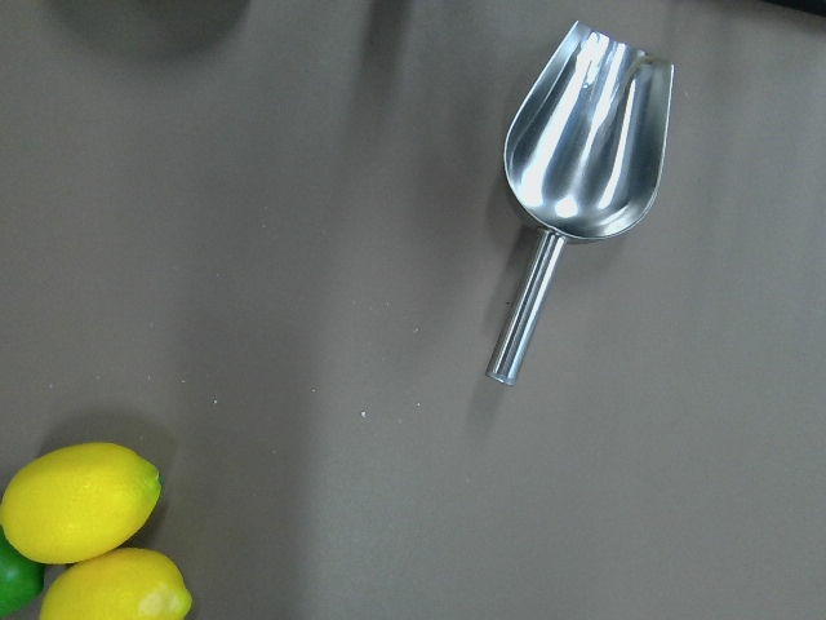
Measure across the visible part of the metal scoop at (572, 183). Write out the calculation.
Physical size ≈ 23.1 cm
Edges: (489, 375), (632, 48)
Size in the image = √((632 - 489)² + (375 - 48)²) = 357 px
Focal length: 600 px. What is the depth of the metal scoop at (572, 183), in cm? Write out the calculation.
Distance from the camera = focal length · physical size / size in the image = 600 · 23.1 / 357 = 38.8 cm
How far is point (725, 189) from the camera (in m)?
0.402
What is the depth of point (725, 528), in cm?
41.1
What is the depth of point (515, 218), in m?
0.398
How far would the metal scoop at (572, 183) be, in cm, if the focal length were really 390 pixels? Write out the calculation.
Distance from the camera = focal length · physical size / size in the image = 390 · 23.1 / 357 = 25.2 cm
